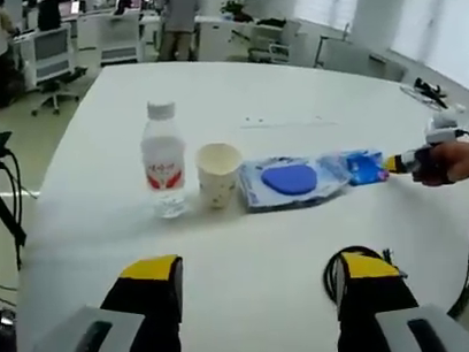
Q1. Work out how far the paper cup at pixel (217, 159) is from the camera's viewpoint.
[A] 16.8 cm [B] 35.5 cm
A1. [B] 35.5 cm

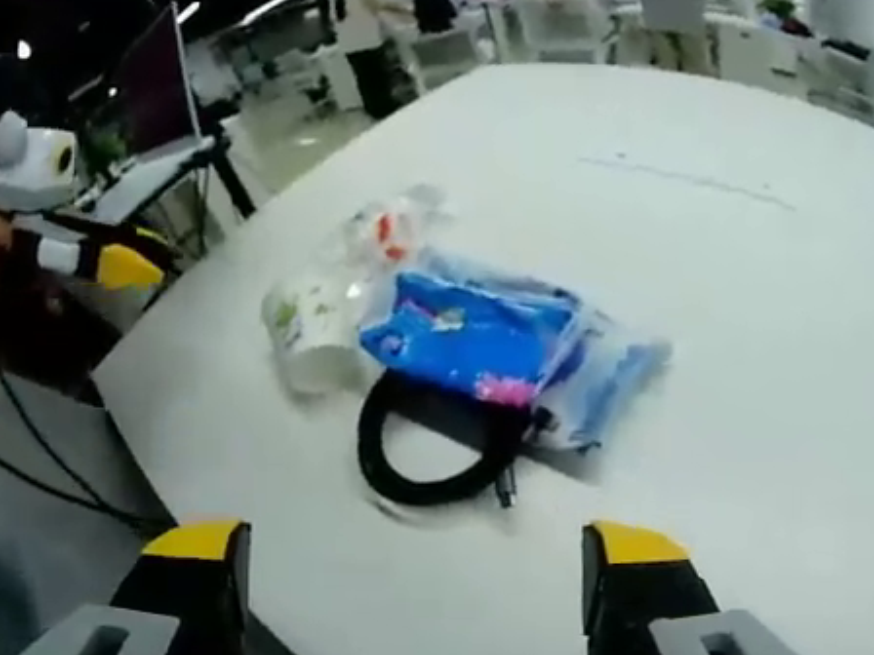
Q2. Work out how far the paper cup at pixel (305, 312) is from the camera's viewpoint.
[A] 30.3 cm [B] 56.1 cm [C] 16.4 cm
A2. [A] 30.3 cm

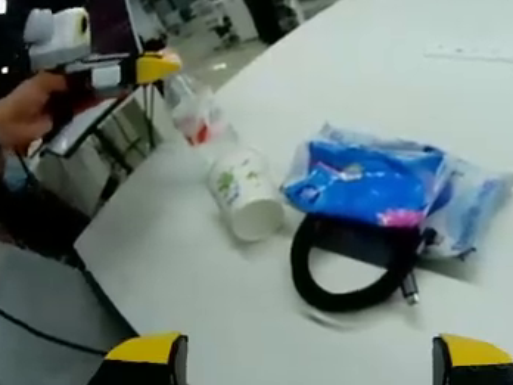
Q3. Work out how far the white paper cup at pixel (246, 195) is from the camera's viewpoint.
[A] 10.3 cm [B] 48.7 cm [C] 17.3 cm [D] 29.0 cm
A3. [D] 29.0 cm

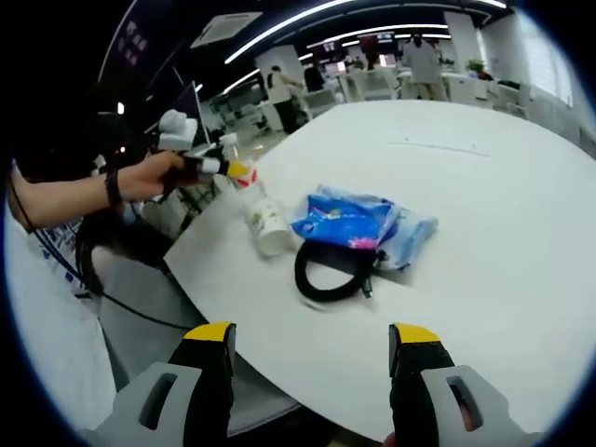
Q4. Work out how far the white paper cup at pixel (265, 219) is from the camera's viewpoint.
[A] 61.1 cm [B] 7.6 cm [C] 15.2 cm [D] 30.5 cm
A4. [D] 30.5 cm

